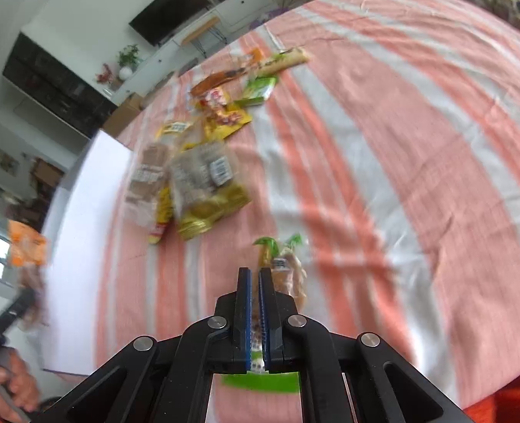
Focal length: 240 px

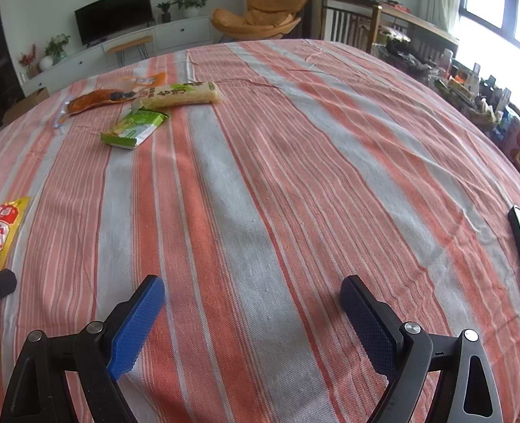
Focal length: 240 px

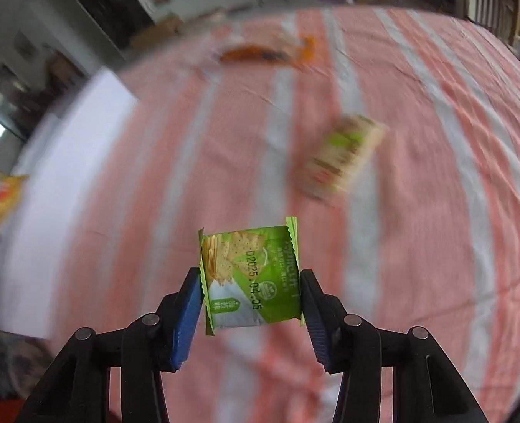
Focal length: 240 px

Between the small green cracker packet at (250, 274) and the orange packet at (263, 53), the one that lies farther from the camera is the orange packet.
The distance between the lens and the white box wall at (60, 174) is 0.29 metres.
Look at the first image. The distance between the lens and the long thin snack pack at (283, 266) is 0.18 metres.
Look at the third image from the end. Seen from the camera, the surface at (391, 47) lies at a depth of 0.23 metres.
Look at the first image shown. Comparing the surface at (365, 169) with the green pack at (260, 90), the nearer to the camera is the surface at (365, 169).
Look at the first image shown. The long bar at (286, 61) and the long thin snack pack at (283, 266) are 0.29 metres apart.
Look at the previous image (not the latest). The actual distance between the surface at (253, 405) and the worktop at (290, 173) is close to 0.15 metres.
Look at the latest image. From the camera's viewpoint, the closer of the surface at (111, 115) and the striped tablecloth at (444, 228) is the striped tablecloth at (444, 228).
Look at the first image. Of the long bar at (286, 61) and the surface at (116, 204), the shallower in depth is the long bar at (286, 61).
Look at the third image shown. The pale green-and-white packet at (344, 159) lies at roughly 0.18 metres from the camera.
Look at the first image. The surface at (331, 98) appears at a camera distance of 0.24 metres.
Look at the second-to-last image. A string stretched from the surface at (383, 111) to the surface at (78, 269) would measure 0.33 metres.
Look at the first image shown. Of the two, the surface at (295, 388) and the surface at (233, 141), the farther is the surface at (233, 141).
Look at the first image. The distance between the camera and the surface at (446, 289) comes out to 0.12 metres.
